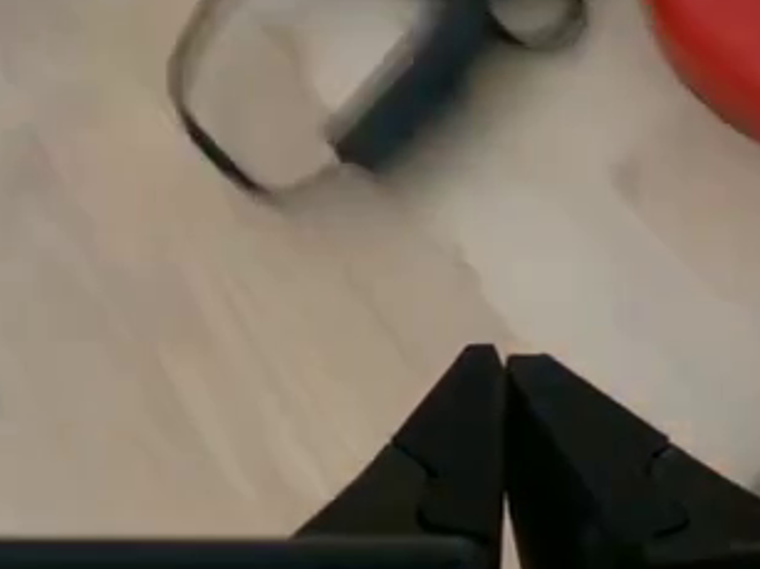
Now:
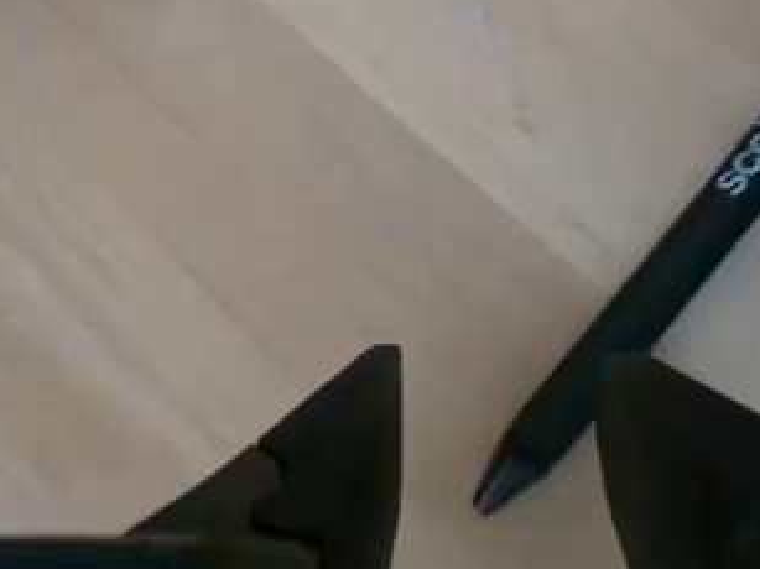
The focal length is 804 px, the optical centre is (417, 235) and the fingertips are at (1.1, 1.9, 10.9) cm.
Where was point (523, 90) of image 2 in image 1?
[645, 380]
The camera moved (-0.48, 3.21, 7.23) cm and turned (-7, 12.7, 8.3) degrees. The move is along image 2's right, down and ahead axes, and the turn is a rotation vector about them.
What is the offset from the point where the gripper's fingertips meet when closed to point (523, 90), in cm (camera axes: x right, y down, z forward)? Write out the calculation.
Same point in image 1: (645, 380)
Lens distortion: small
Corrected for the turn = (645, 380) rotated by (7, -12.7, -8.3) degrees = (470, 257)
Shift in y = 257 - 90 = 167 px
Pixels from centre = 257 - 235 = 22 px
Depth = (focal length · move down - pixels from centre · move ahead) / shift = (804 · 3.21 - 22 · 7.23) / 167 = (2580.84 - 159.06) / 167 = 2421.78 / 167 = 14.5 cm
Right of the camera = (x - centre x) · depth / focal length = (523 - 417) · 14.5 / 804 = 1.9 cm
Down from the camera = (y - centre y) · depth / focal length = (90 - 235) · 14.5 / 804 = -2.6 cm
Offset = (right, down, depth) - fingertips = (1.9, -2.6, 14.5) - (1.1, 1.9, 10.9) = (0.8, -4.5, 3.6) cm
Would the fingertips close on that exact spot? no
